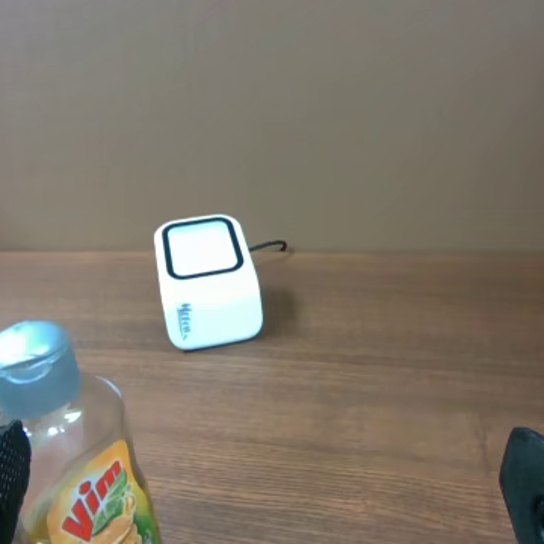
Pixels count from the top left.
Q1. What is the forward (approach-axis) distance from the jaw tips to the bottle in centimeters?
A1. 6.3cm

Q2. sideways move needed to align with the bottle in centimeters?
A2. 7.0cm to the left

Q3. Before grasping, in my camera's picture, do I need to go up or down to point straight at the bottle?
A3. Down

